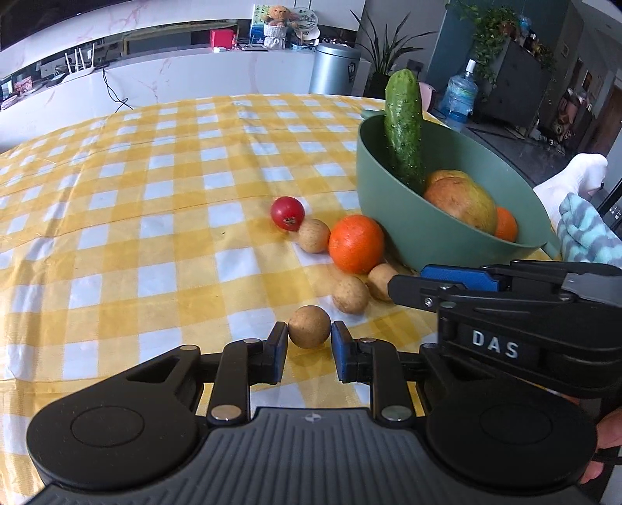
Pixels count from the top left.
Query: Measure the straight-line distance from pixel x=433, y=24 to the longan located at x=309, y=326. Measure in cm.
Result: 262 centimetres
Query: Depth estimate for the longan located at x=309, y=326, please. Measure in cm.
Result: Roughly 15 centimetres.
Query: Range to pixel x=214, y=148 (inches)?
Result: Roughly 13 inches.
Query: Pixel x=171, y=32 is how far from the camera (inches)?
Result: Looks like 46 inches.
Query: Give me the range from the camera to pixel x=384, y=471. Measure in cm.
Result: The depth is 4 centimetres.
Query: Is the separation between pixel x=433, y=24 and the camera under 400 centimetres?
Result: yes
